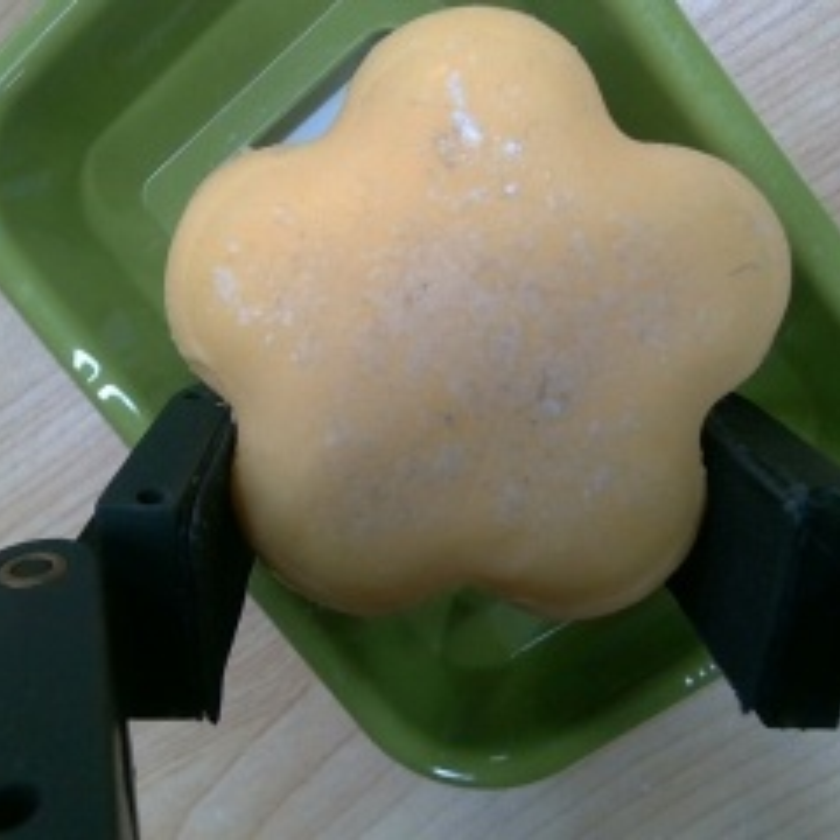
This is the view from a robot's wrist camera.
Please check if the yellow flower-shaped soap bar's width goes beyond 10 cm.
A. No
B. Yes
A
